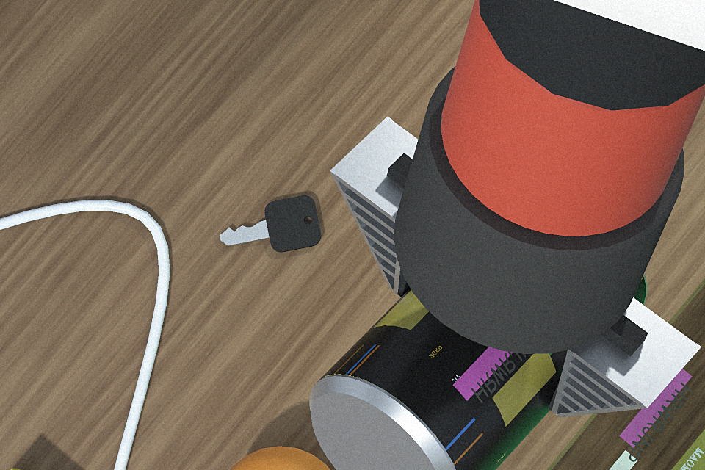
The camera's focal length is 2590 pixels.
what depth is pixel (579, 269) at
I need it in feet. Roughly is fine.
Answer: 3ft.
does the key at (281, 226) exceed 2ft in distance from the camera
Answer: Yes.
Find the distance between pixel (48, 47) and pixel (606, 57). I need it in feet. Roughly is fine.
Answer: 2ft.
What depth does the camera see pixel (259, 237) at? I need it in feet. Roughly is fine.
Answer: 4ft.
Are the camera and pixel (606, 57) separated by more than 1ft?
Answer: Yes.
